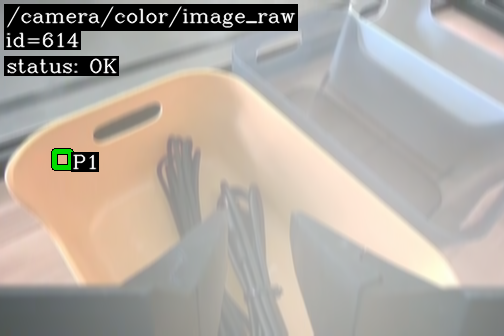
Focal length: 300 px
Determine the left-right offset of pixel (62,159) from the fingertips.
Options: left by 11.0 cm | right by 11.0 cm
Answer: left by 11.0 cm
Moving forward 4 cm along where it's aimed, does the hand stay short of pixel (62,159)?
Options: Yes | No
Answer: Yes
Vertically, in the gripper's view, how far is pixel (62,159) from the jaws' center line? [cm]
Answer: Up by 0.2 cm.
